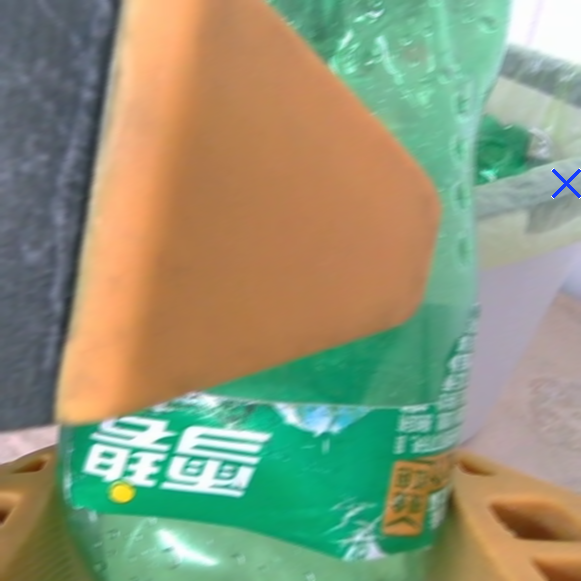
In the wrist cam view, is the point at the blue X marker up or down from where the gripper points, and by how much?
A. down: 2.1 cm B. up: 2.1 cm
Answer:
B.
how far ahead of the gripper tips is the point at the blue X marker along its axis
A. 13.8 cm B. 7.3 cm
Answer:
A.
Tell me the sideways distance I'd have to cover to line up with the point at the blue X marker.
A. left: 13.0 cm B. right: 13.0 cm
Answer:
B.
